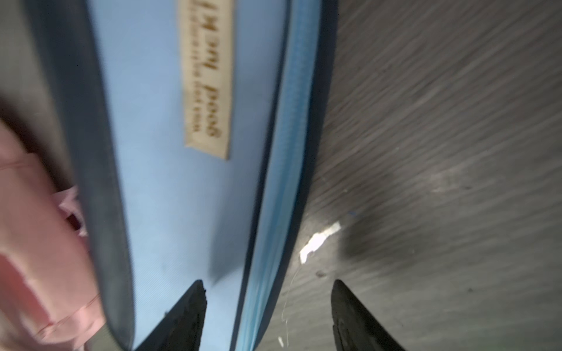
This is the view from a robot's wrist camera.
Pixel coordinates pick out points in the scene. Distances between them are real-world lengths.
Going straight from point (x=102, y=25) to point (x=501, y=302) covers 7.0 inches.
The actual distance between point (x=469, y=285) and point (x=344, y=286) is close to 2.2 inches.
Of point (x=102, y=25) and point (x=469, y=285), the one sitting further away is point (x=469, y=285).
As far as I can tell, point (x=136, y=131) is 2.9 inches from the camera.
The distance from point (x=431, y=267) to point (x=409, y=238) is 0.6 inches.
